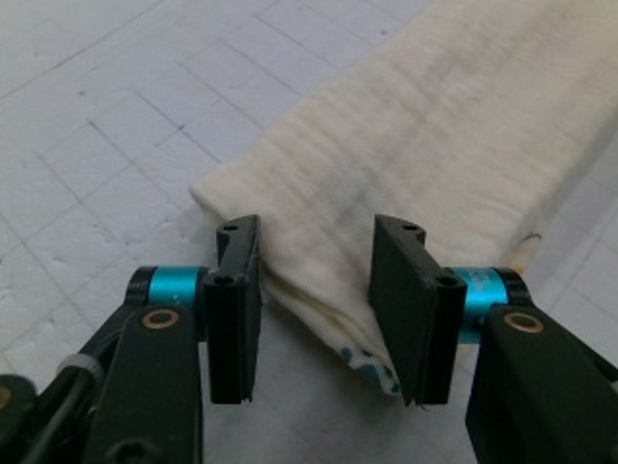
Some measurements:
Of the cloth at (447, 124) and the surface at (284, 171), the more remote from the camera is the cloth at (447, 124).
Of the pair the surface at (493, 372) and the surface at (337, 184), the one farther out is the surface at (337, 184).
Looking through the camera, the surface at (443, 314) is about 7 centimetres away.
The surface at (439, 47) has a depth from the camera of 15 centimetres.
In camera coordinates, the surface at (168, 221) has a depth of 12 centimetres.
